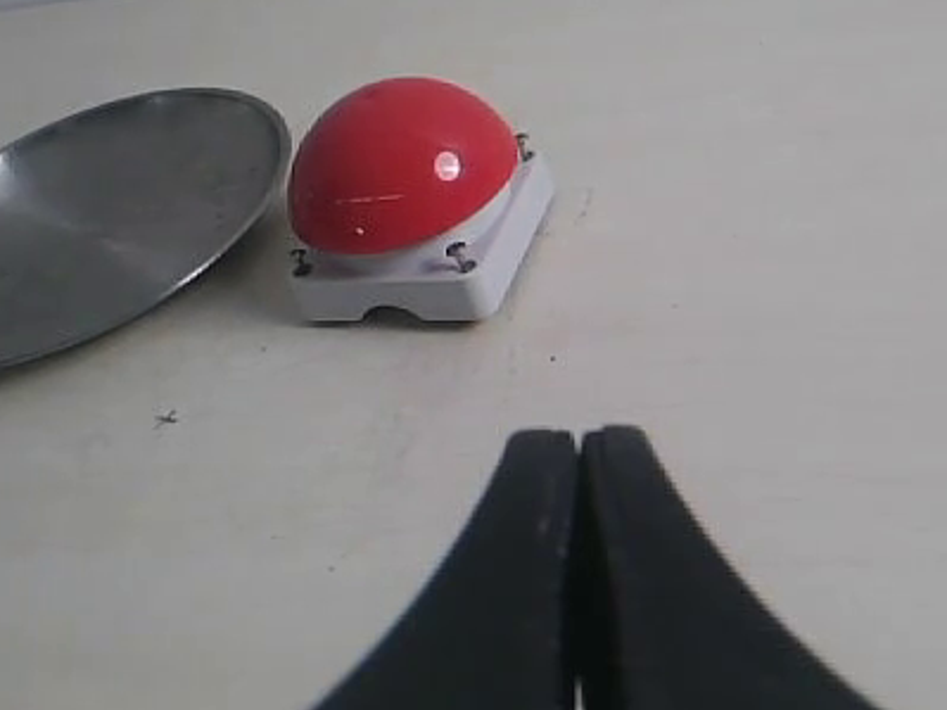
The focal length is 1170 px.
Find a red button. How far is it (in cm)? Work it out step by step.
Location: (409, 153)
Edge pixels: (291, 190), (514, 134)
Size in pixels = sqrt((514 - 291)^2 + (190 - 134)^2) = 230 px
Physical size ≈ 9.0 cm
Distance from the camera = focal length * physical size / size in pixels = 1170 * 9.0 / 230 = 45.8 cm
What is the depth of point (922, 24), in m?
0.539
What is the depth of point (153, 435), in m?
0.438
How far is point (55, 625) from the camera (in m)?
0.375
